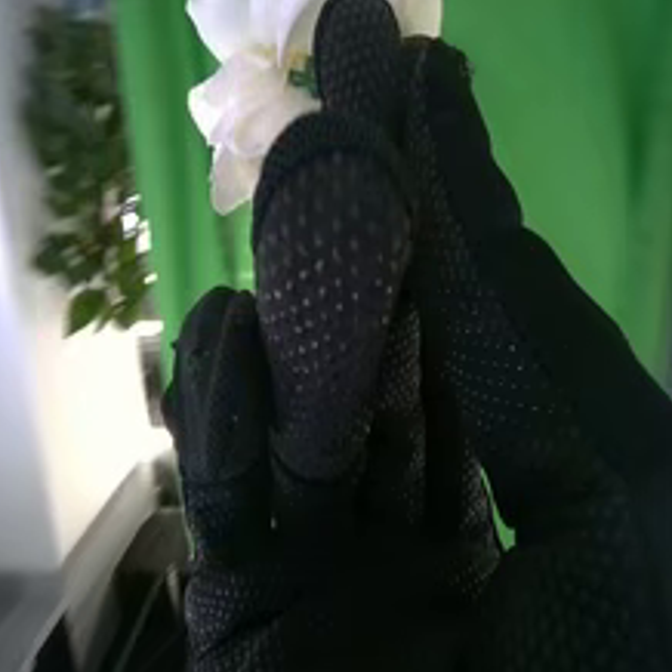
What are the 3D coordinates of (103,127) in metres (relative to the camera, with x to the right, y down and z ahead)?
(-1.585, -0.797, 2.352)

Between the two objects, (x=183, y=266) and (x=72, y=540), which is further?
(x=72, y=540)

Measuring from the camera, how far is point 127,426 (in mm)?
3356

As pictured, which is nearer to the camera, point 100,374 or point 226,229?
point 226,229

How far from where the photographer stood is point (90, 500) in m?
2.96

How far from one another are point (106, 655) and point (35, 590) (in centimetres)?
65.0

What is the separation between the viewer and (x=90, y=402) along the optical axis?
2897 millimetres

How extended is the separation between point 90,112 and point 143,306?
2.975ft

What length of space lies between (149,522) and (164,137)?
3.25 meters

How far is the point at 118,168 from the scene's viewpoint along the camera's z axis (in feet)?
8.30

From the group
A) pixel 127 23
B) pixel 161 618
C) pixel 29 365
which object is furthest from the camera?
pixel 161 618

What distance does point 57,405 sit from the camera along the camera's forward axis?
2594 mm

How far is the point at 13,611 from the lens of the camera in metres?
2.58

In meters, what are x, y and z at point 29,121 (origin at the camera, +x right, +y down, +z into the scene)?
(-2.038, -0.801, 2.299)

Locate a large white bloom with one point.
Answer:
(232, 115)

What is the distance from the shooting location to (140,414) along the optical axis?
11.547 feet

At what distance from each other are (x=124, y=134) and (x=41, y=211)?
24.77 inches

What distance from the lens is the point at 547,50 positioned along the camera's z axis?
100.0cm
